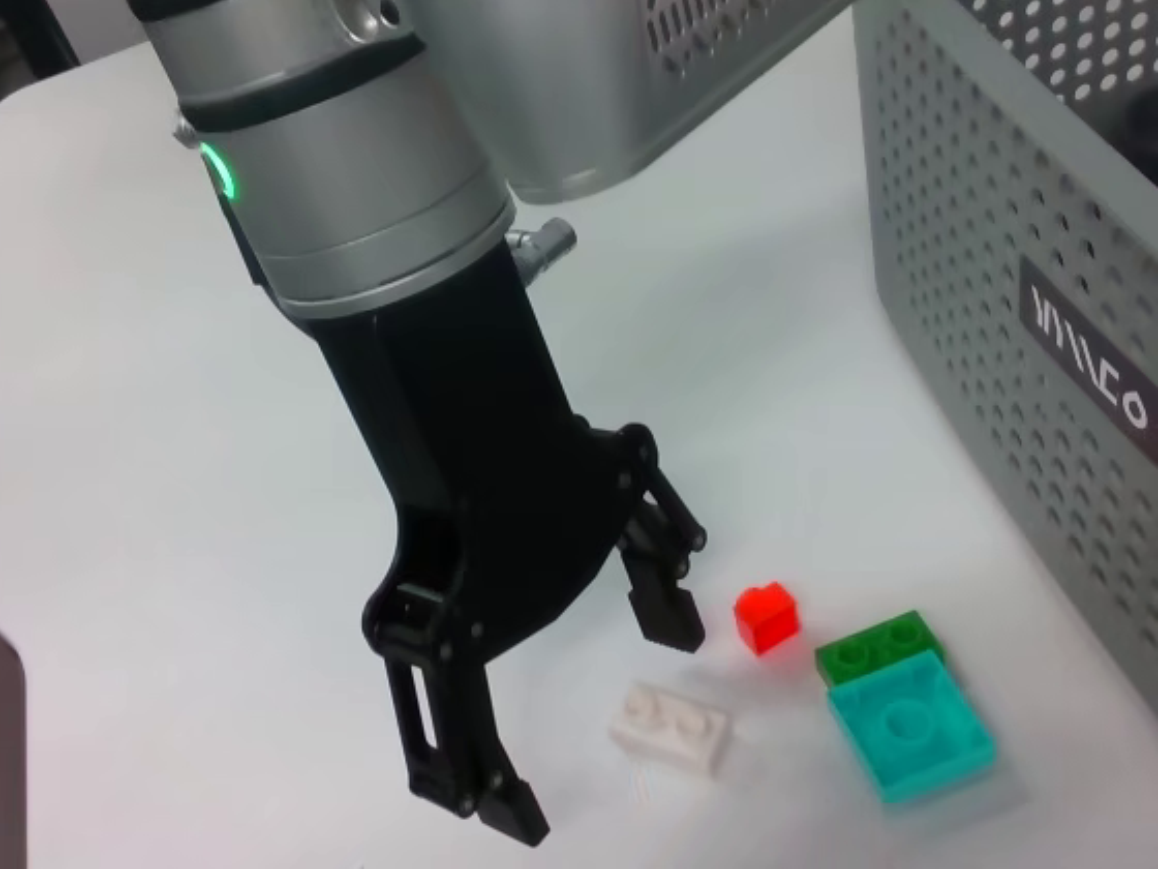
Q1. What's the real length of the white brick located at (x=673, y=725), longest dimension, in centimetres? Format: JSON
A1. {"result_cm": 3.3}

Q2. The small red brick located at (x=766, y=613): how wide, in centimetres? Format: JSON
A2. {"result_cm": 1.8}

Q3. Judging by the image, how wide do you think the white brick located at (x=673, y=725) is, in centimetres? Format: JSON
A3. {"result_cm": 1.9}

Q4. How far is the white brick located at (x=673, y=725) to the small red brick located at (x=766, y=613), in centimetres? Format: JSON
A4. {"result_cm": 4.2}

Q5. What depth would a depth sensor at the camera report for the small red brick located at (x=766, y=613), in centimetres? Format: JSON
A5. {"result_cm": 36.4}

